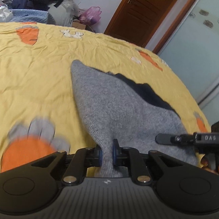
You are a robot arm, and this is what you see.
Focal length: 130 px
Tell me how far into the scene the yellow bedspread @ (24, 84) sits, measured from the camera.
A: 200 millimeters B: 328 millimeters C: 122 millimeters

A

Estimate the camera's range to the spot at (142, 170).
A: 65 millimeters B: 123 millimeters

A

closest to cam between the spot at (52, 32) and the spot at (22, 124)?
A: the spot at (22, 124) B: the spot at (52, 32)

A

For the log: distance between the yellow bedspread @ (24, 84) and the wooden door @ (139, 20)?
A: 2419 millimeters B: 3655 millimeters

A

From the camera, how far is the wooden door @ (139, 20)?
A: 8120 millimeters B: 3888 millimeters C: 16961 millimeters D: 1861 millimeters

D

